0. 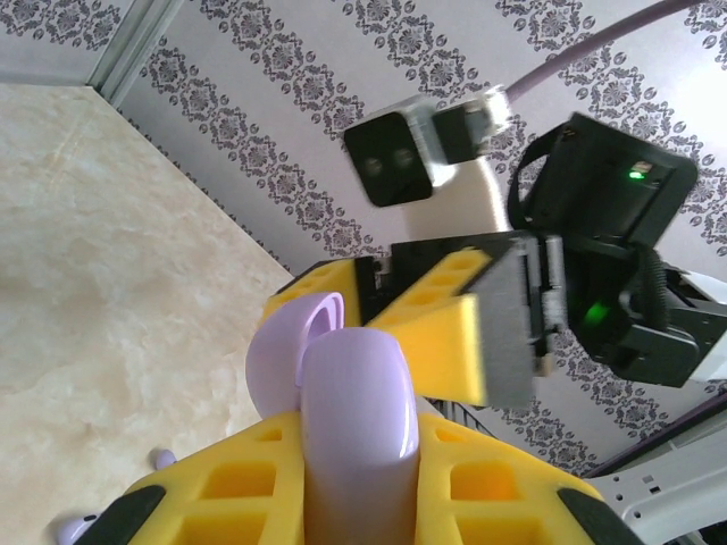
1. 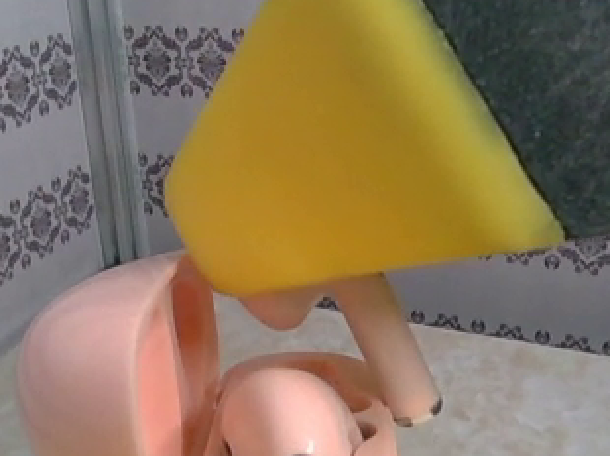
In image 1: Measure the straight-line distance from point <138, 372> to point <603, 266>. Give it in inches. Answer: Close to 26.3 inches.
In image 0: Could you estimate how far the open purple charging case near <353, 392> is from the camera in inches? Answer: Around 2.9 inches.
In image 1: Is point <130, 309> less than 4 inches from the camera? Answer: Yes
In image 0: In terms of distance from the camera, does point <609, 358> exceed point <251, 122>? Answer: No
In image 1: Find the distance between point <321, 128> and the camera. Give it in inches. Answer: Its depth is about 2.7 inches.
